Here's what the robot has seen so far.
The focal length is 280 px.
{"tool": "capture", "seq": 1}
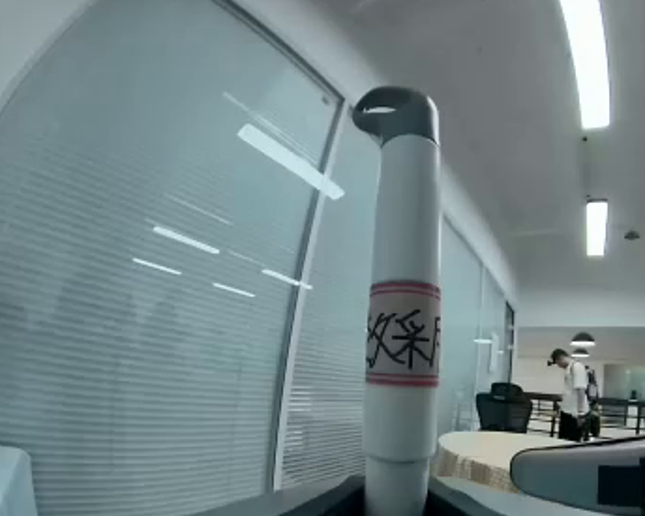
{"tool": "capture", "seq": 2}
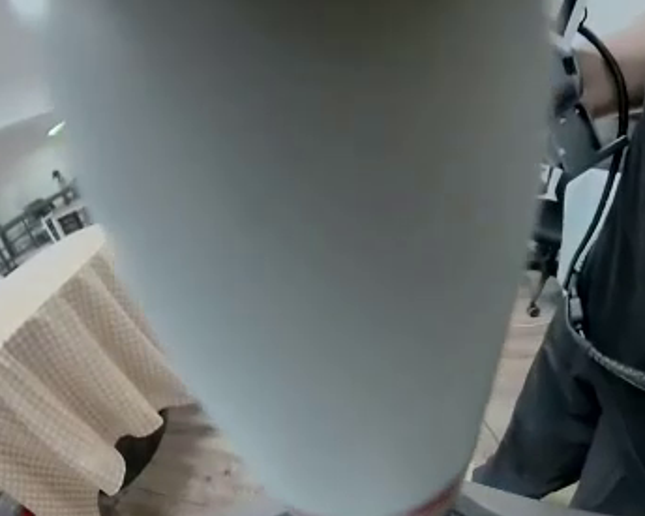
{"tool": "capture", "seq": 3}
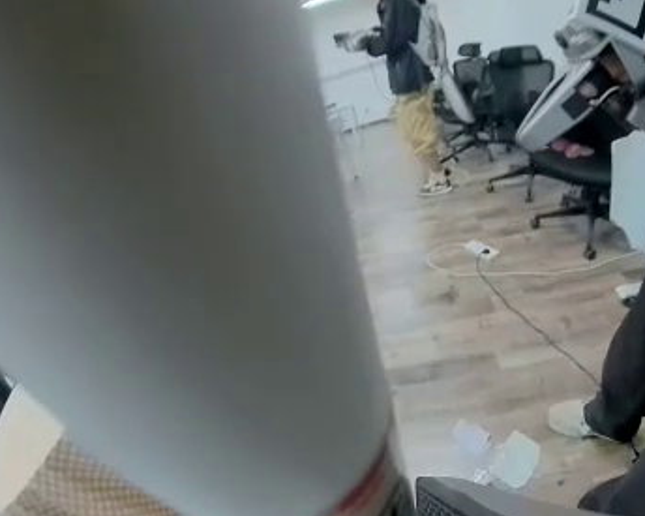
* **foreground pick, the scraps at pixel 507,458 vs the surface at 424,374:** scraps at pixel 507,458
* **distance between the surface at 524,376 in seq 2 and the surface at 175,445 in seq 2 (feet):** 5
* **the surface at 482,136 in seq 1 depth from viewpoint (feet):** 8
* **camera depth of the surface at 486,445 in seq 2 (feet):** 2
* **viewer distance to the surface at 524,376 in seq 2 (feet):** 3
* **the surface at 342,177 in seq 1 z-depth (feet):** 4
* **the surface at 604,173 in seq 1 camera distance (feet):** 7
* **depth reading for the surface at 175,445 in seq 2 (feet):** 3
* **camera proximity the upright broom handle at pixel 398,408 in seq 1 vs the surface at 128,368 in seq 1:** upright broom handle at pixel 398,408 in seq 1
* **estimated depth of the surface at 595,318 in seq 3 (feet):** 3
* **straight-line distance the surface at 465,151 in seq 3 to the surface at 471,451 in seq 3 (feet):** 10
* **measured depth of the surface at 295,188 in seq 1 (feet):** 4
